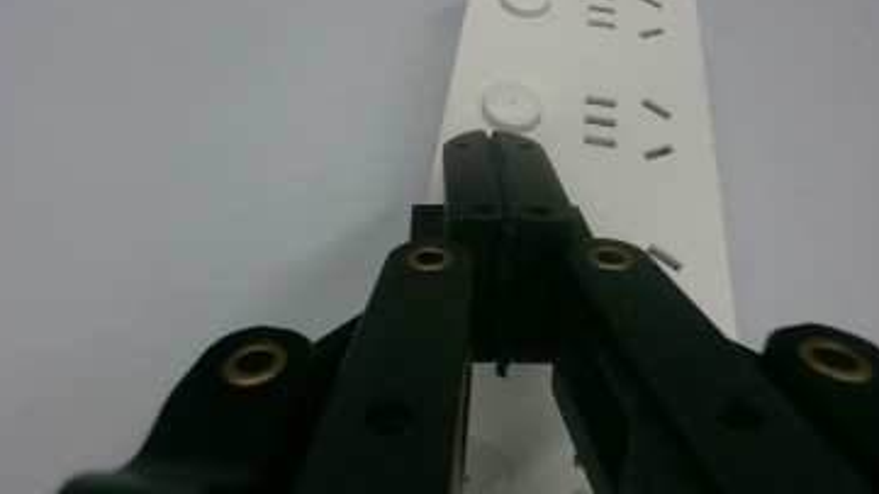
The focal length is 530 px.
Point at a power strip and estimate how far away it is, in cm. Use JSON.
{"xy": [670, 69], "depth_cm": 14.5}
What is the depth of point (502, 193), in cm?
9.0
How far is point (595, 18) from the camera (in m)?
0.15
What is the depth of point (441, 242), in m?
0.08
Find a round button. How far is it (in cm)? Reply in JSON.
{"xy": [510, 103], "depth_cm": 13.5}
